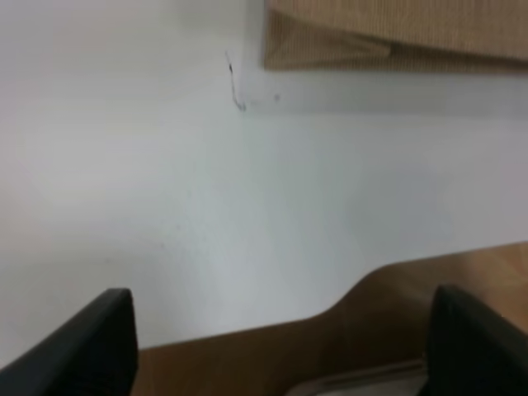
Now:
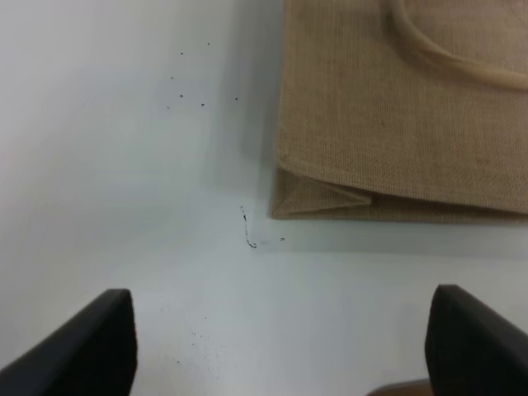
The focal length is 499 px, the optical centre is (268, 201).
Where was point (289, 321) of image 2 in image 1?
[283, 197]
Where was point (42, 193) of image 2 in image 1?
out of view
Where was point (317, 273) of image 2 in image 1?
[316, 140]
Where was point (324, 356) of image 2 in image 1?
[322, 235]
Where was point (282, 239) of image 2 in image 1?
[276, 97]
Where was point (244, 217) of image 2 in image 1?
[230, 67]
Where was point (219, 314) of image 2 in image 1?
[204, 191]
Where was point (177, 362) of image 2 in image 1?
[161, 246]
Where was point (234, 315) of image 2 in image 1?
[221, 192]
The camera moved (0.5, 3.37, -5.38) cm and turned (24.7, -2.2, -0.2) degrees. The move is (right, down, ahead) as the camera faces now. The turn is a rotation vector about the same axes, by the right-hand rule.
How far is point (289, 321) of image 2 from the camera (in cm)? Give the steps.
Same point in image 1: (283, 197)
Lens distortion: small
Corrected for the turn = (283, 197) rotated by (-24.7, 2.2, 0.2) degrees = (305, 426)
Parallax in y = 426 − 321 = 105 px
Pixels from centre = 426 − 201 = 225 px
Depth = (focal length × move down − pixels from centre × move ahead) / parallax = (499 × 3.37 − 225 × (-5.38)) / 105 = (1681.63 − (-1210.5)) / 105 = 2892.13 / 105 = 27.5 cm
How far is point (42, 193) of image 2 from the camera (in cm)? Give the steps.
Same point in image 1: out of view, so can't triangulate
Depth by eye ≈ 30.6 cm
